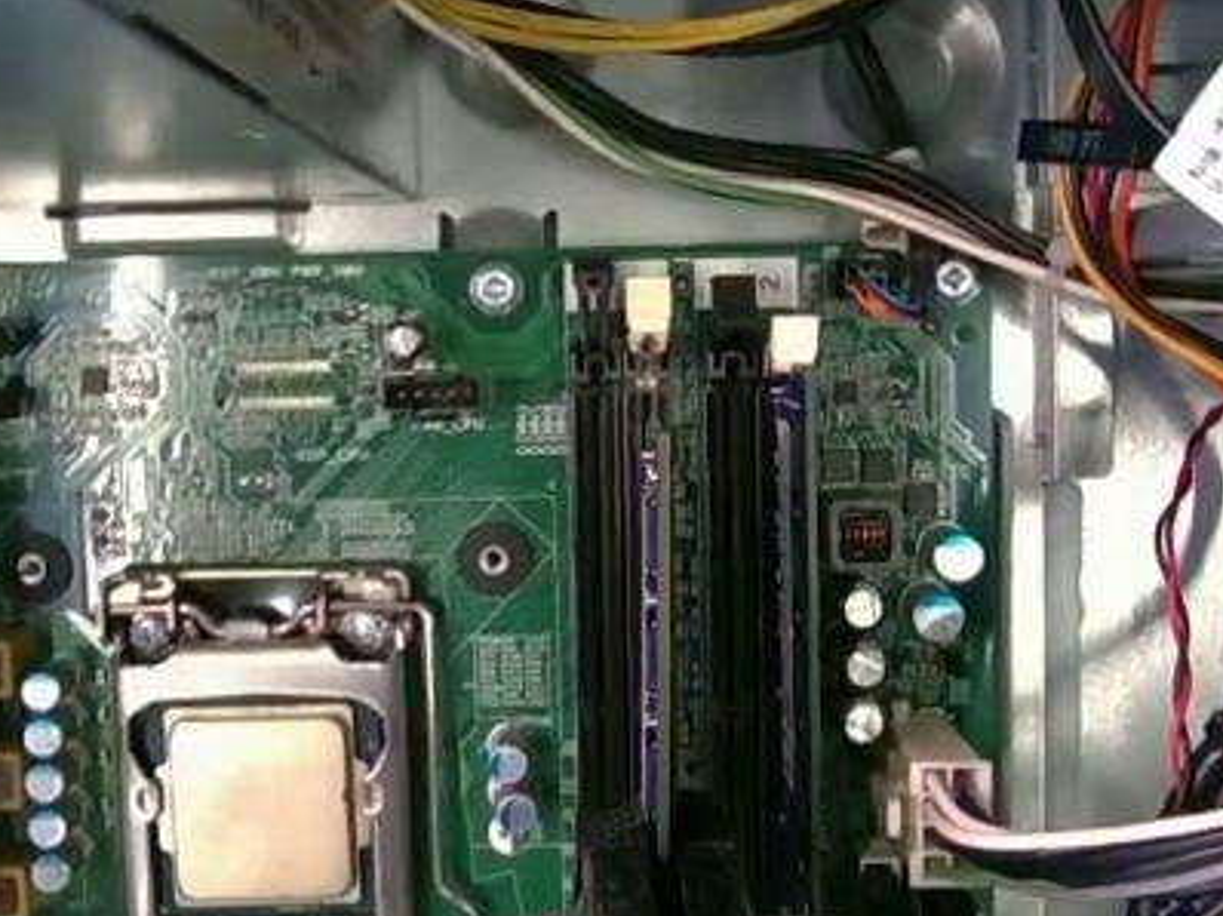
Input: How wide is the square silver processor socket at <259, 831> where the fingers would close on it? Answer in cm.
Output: 3.1
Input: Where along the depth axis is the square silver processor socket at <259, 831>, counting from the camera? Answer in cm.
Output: 19.2
